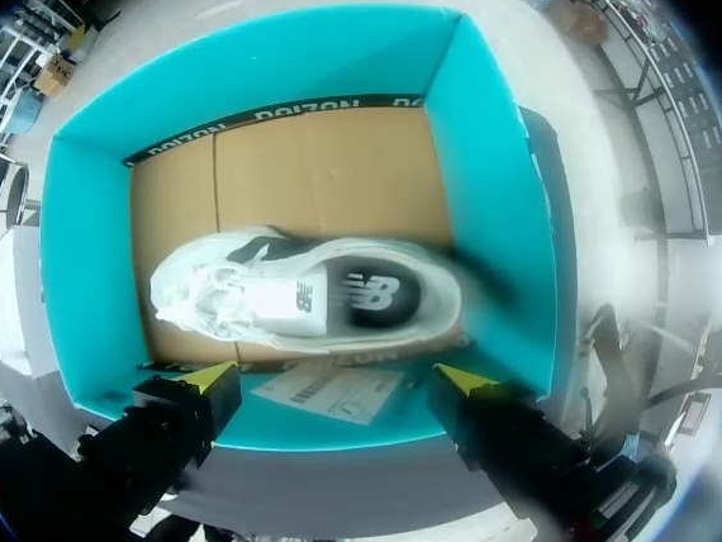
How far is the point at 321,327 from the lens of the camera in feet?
0.611

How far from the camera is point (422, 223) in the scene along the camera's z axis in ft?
0.897

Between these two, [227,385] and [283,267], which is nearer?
[227,385]

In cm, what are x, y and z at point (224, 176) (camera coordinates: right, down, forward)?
(-15.2, -10.7, 26.0)

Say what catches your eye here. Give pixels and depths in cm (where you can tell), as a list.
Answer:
- paper sheet [329,391]: 19.1 cm
- box [95,205]

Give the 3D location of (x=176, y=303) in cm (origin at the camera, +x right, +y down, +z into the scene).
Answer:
(-15.3, 2.7, 18.4)

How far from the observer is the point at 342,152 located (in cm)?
26.7

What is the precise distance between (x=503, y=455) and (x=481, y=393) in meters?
0.027

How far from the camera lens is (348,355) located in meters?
0.264

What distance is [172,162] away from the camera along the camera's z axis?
0.253m

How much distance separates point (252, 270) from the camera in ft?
0.599

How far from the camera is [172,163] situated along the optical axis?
0.253 metres

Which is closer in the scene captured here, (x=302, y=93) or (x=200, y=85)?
(x=200, y=85)

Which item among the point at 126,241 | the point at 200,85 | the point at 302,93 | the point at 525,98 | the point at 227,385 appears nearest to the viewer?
the point at 227,385

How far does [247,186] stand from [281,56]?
147 mm

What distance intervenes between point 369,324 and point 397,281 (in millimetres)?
44

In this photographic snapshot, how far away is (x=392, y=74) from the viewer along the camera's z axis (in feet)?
0.675

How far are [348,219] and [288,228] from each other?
0.208 ft
